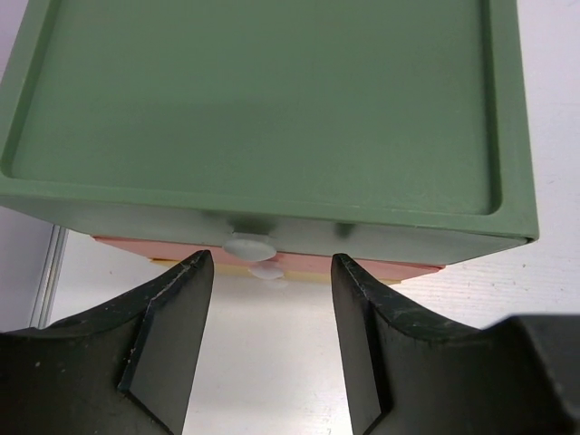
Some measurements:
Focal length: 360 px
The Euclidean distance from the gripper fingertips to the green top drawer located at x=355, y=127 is 0.065 meters.
